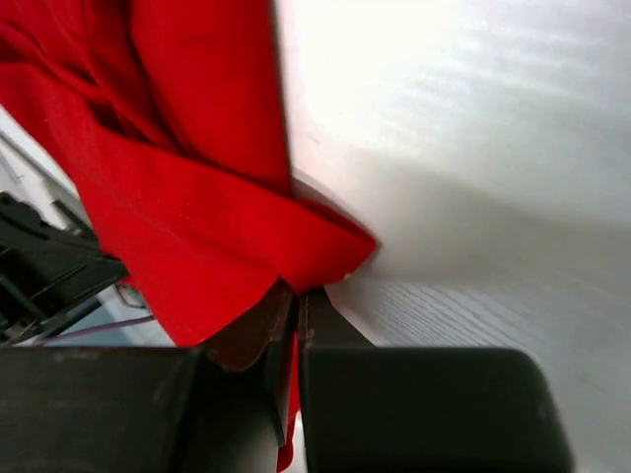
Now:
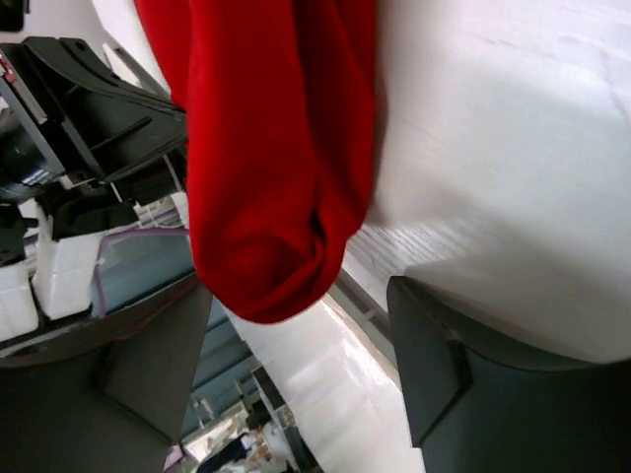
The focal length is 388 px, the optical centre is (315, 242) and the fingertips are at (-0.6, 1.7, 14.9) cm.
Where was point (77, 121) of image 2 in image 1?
[12, 276]
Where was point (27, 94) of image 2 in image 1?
out of view
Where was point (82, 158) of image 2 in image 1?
[22, 305]
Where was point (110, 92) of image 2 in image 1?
[43, 250]
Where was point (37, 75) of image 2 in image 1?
out of view
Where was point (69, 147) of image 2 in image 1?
[9, 299]
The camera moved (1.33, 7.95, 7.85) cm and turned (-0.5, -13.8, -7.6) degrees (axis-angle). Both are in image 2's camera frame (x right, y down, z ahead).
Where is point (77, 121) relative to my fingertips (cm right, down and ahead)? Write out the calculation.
In image 1: (12, 276)
Lens distortion: small
Corrected for the turn = (12, 276) rotated by (0.5, 13.8, 7.6) degrees = (139, 239)
Shift in y = 239 − 121 = 118 px
Pixels from centre = 239 − 242 = -3 px
Depth = (focal length × move down − pixels from centre × move ahead) ÷ shift = (388 × 7.95 − (-3) × 7.85) ÷ 118 = (3084.6 − (-23.55)) ÷ 118 = 3108.15 ÷ 118 = 26.3 cm
Right of the camera ≈ -16.4 cm
Down from the camera ≈ -8.3 cm
From the fingertips = (right, down, depth) − fingertips = (-16.4, -8.3, 26.3) − (-0.6, 1.7, 14.9) = (-15.8, -10.0, 11.4) cm
Between the fingers? no
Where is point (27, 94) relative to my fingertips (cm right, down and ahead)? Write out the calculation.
In image 1: out of view, so can't triangulate
Depth ≈ 25.7 cm
Right of the camera ≈ -19.4 cm
Down from the camera ≈ -10.0 cm
From the fingertips = (right, down, depth) − fingertips = (-19.4, -10.0, 25.7) − (-0.6, 1.7, 14.9) = (-18.8, -11.7, 10.8) cm
Between the fingers? no
